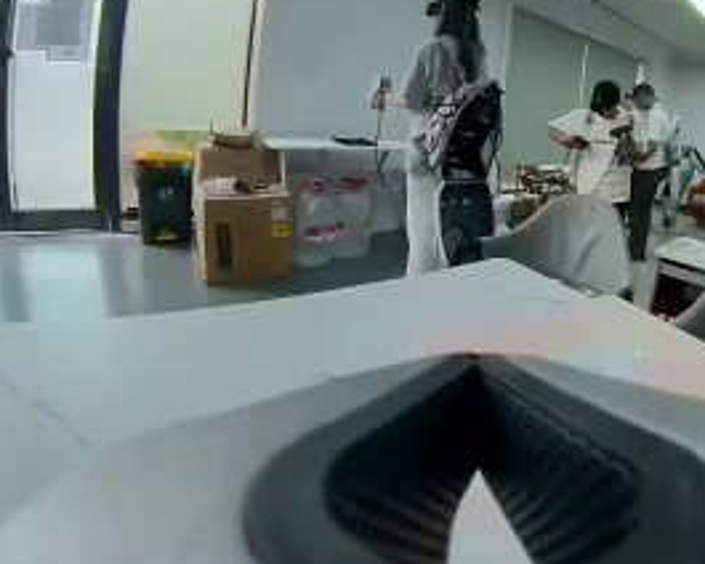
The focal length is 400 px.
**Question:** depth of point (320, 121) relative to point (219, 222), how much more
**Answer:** 2 feet

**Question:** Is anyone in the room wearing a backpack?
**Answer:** Yes, a person standing beyond the table has a black pack on their back.

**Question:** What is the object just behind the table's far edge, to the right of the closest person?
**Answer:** It is a grey chair with a curved back.

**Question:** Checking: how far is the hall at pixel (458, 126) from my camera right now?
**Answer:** 5 feet

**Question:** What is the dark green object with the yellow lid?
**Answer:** A trash bin

